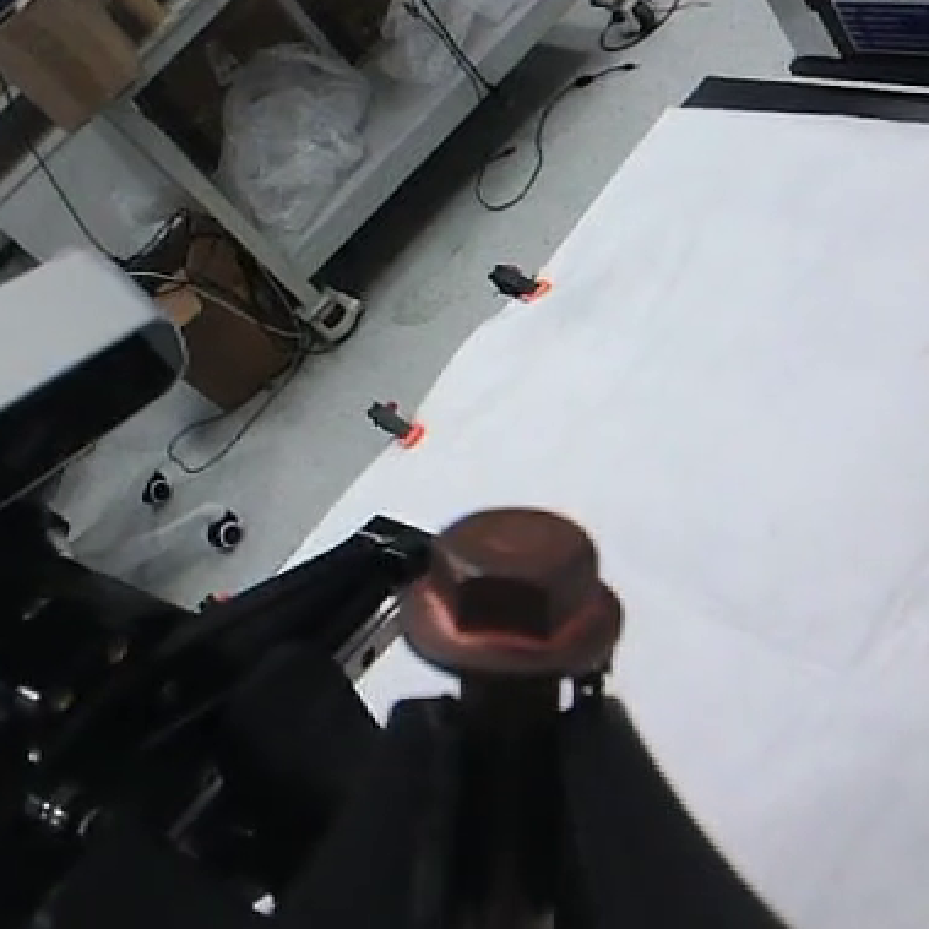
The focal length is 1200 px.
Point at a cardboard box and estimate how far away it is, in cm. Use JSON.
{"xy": [60, 47], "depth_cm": 219.9}
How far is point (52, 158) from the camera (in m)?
2.923
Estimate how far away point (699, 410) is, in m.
0.636
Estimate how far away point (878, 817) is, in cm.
44.2
